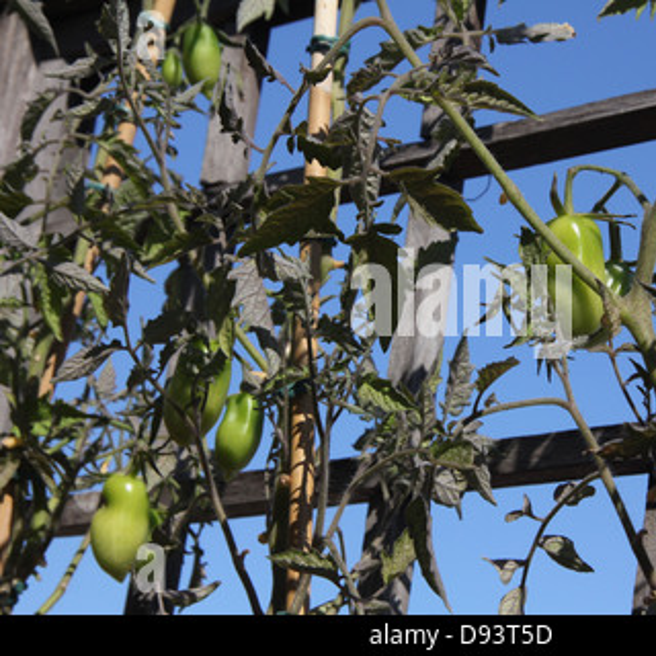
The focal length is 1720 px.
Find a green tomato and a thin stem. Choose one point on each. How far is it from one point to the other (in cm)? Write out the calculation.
Green tomato: at (579, 290), depth ≈ 98.2 cm
Thin stem: at (544, 529), depth ≈ 99.6 cm
Gap in the image plane ≈ 14.0 cm
Depth gap = 99.6 - 98.2 = 1.4 cm
Distance = sqrt(gap in the image plane^2 + depth gap^2) = sqrt(14.0^2 + 1.4^2) = 14.1 cm
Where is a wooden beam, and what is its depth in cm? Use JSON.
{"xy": [603, 124], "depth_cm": 133.2}
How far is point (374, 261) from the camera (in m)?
0.977
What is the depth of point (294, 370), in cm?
108.6
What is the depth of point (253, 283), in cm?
99.8
